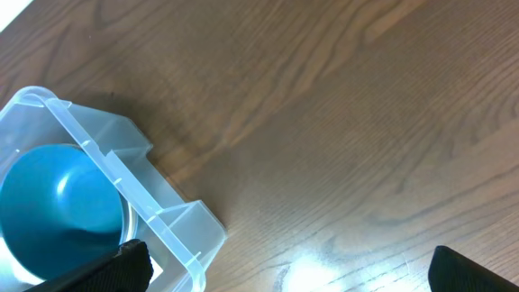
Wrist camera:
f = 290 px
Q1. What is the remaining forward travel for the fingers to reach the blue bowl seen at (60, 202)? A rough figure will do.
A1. 27 centimetres ahead.

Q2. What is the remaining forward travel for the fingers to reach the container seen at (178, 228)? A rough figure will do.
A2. 18 centimetres ahead.

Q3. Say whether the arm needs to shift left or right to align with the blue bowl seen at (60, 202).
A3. The answer is left.

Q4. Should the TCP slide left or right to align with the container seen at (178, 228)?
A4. It's left for the container seen at (178, 228).

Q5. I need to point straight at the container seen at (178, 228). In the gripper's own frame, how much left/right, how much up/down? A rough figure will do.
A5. The in-plane displacement from the gripper axis to the container seen at (178, 228) amounts to 12 centimetres to the left and 13 centimetres down.

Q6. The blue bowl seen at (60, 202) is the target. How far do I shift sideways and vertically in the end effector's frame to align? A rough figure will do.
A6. Go 32 centimetres to the left and 15 centimetres down.

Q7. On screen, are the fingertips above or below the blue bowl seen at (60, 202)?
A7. The fingertips appear below the blue bowl seen at (60, 202) in the image.

